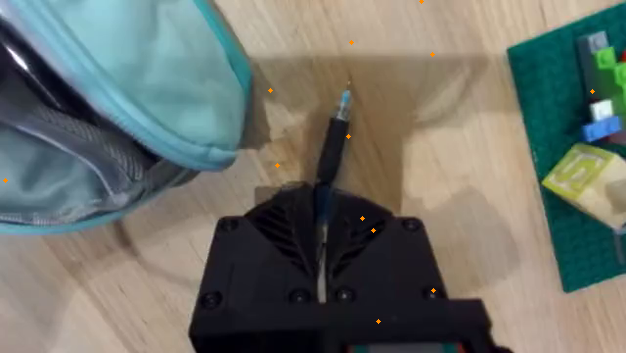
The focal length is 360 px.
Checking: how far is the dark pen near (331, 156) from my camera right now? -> Around 203 mm
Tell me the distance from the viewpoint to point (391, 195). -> Around 209 mm
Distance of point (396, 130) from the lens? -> Around 199 mm
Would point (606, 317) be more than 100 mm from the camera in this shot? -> Yes
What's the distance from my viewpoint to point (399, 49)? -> Around 188 mm
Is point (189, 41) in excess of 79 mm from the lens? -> Yes
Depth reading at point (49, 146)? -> Around 143 mm
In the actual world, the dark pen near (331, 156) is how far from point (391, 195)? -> Around 43 mm
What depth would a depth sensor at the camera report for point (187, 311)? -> Around 226 mm
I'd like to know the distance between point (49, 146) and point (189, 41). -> Around 72 mm
